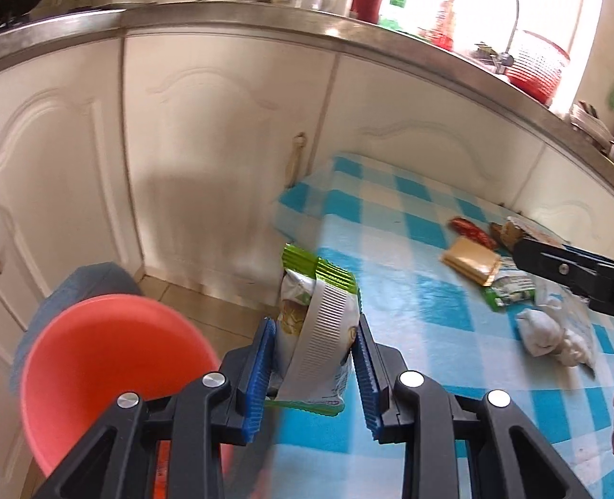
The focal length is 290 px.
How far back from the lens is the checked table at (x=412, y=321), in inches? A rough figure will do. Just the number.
9
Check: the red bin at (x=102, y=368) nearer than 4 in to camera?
no
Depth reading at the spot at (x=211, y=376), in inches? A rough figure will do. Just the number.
3
